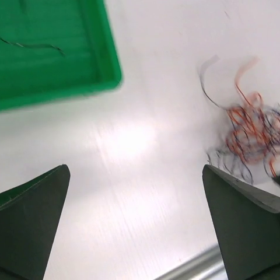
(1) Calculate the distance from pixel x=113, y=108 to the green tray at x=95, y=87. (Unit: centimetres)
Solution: roughly 7 cm
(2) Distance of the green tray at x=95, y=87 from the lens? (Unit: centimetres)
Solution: roughly 31 cm
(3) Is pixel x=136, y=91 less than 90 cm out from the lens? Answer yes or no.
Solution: yes
